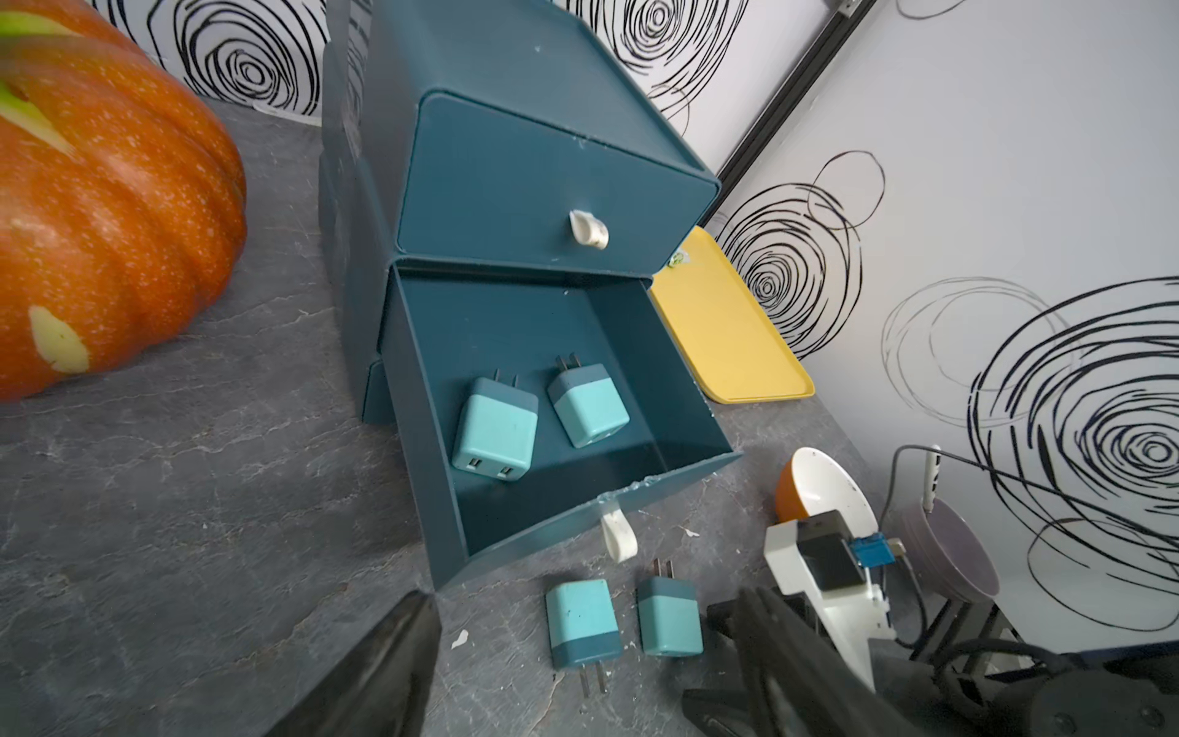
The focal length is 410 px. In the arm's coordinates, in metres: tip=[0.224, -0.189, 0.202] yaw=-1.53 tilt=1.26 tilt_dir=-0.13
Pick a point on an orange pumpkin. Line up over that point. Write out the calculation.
Orange pumpkin: pixel (120, 164)
Spot straight below the gripper: (409, 705)
Gap right in the picture ≈ -0.202 m
Gap up in the picture ≈ 0.169 m
Picture right, in the arm's axes = (cos(yaw), sin(yaw)) = (cos(-1.53), sin(-1.53)) = (0.041, -0.999)
Picture up, in the arm's axes = (-sin(yaw), cos(yaw)) = (0.999, 0.041)
Move = gap right × picture right + gap up × picture up = -0.202 × (0.041, -0.999) + 0.169 × (0.999, 0.041) = (0.161, 0.209) m
New position = tip + move = (0.224, -0.189) + (0.161, 0.209) = (0.385, 0.020) m
Distance to move = √(0.161² + 0.209²) = 0.264 m
Lined up already (within 0.02 m)? 0.264 ≥ 0.02, so no
